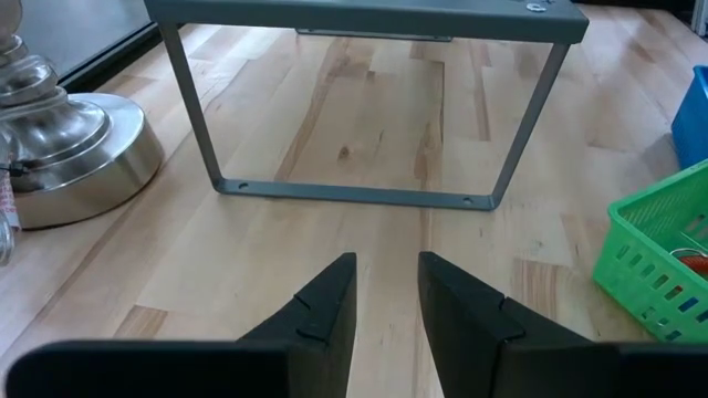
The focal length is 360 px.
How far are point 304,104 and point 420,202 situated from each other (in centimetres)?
16.9

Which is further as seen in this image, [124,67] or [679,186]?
[124,67]

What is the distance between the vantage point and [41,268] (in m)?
0.22

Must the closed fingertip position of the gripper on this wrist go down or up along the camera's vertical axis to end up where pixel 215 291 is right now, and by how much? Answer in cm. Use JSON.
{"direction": "down", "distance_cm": 3.5}

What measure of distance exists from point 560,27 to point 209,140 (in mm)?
218

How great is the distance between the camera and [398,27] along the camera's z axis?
6.69 inches

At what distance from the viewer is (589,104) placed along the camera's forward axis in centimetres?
37.7

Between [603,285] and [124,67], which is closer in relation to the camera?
[603,285]

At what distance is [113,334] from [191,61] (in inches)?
13.05

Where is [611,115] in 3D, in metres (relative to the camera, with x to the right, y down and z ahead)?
(0.259, -0.089, 0.362)

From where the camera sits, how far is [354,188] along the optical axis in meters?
0.28

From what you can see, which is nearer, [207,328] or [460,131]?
[207,328]

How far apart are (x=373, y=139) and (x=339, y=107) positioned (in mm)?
61

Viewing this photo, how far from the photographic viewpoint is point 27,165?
0.750 feet

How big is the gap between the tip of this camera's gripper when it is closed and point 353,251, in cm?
13.1

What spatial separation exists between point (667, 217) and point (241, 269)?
0.27m

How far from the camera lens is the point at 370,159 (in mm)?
305

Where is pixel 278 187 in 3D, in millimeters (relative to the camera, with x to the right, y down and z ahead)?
(-61, -12, 276)

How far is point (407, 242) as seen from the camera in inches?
9.65

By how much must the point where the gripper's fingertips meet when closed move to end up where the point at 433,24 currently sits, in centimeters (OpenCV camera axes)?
(2.5, -10.2, 5.6)

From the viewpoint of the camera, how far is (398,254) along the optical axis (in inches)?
9.36

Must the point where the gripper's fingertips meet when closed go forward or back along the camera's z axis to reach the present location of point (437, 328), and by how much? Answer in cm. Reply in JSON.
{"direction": "back", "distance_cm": 2.2}

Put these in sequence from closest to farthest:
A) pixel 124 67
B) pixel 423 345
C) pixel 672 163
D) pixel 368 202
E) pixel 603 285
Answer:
pixel 423 345
pixel 603 285
pixel 368 202
pixel 672 163
pixel 124 67

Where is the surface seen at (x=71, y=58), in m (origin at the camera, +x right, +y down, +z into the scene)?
(-0.306, -0.155, 0.379)

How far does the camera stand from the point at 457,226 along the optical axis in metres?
0.26

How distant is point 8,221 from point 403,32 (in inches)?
9.35

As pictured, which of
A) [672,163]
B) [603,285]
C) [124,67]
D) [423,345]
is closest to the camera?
[423,345]
